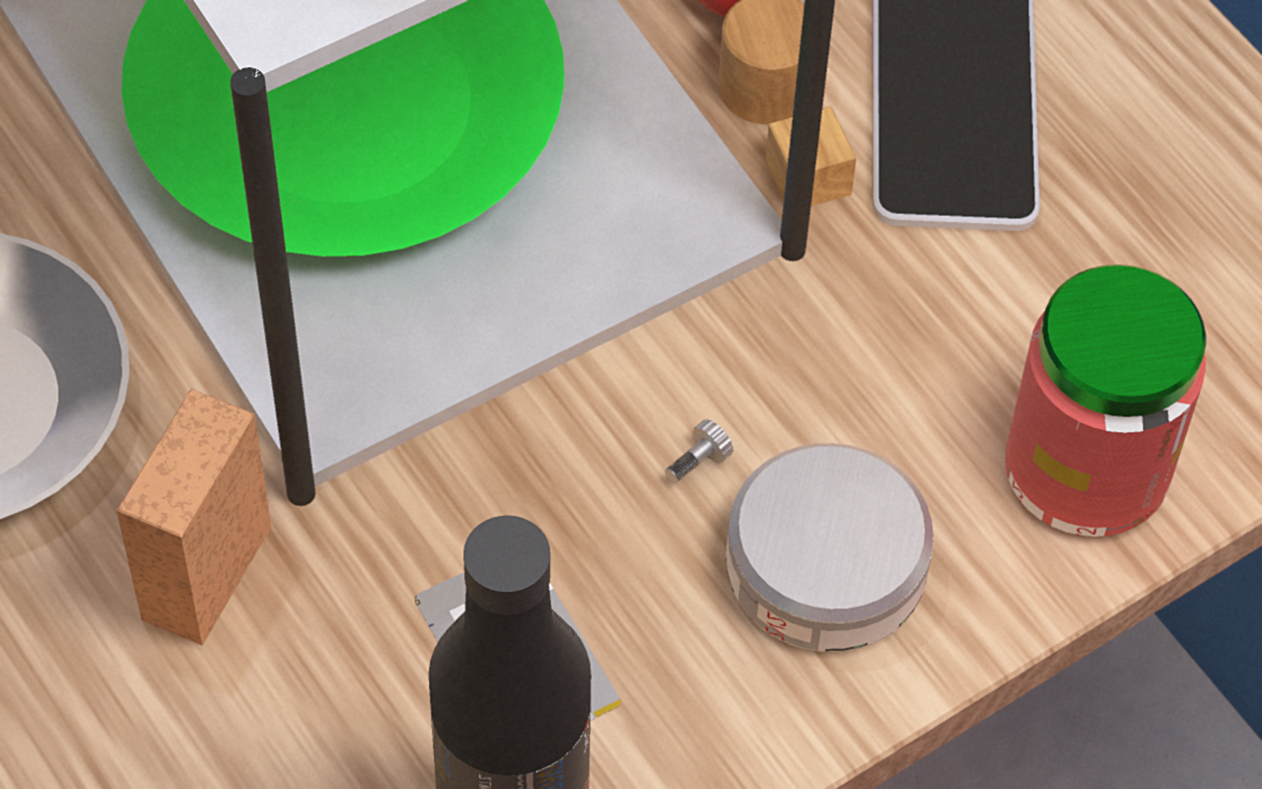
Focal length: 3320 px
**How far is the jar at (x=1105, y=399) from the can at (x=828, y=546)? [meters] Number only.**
0.13

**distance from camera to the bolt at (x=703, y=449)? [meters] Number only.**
1.42

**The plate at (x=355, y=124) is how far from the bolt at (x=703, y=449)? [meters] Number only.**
0.23

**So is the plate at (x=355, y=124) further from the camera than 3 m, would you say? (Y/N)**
N

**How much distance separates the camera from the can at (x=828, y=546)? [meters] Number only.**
1.37

